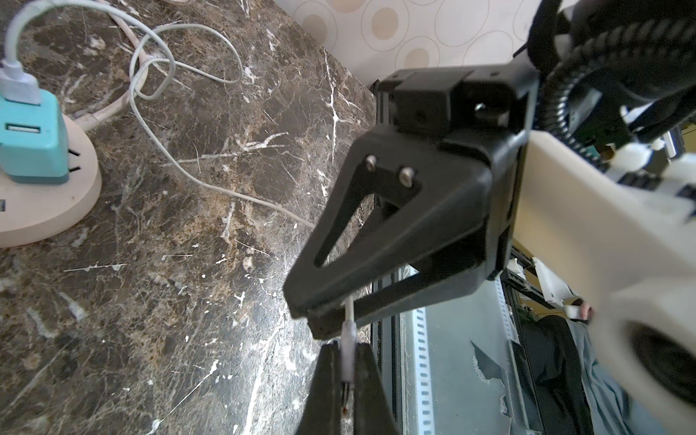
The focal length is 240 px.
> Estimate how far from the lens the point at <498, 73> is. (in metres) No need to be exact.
Roughly 0.08 m
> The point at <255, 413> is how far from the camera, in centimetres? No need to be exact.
Roughly 23 cm
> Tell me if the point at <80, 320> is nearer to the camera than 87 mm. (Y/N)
N
